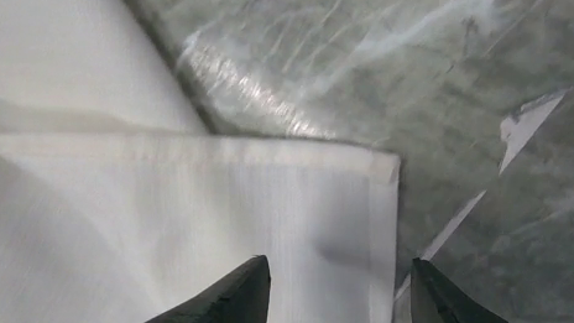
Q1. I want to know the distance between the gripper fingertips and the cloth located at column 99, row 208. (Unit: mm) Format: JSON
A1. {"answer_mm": 100}

